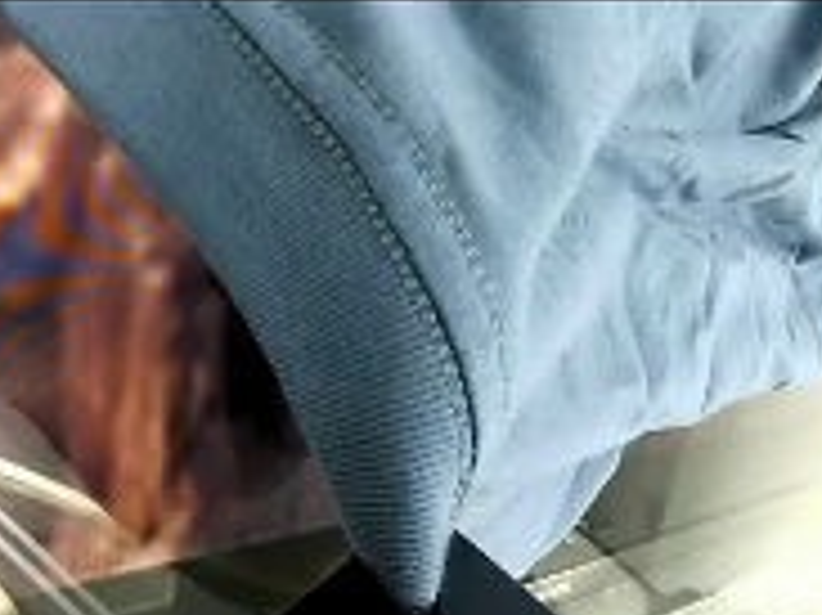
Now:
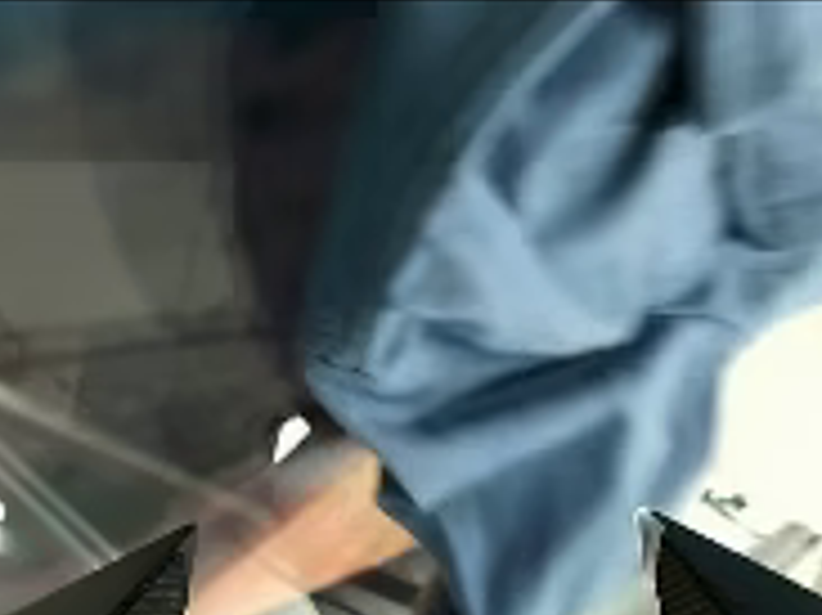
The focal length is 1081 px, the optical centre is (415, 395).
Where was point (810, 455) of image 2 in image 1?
out of view
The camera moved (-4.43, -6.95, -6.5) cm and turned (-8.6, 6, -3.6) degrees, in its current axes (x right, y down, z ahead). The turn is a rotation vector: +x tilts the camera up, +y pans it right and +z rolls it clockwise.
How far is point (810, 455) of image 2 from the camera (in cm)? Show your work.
In image 1: out of view, so can't triangulate
Depth ~ 72.8 cm
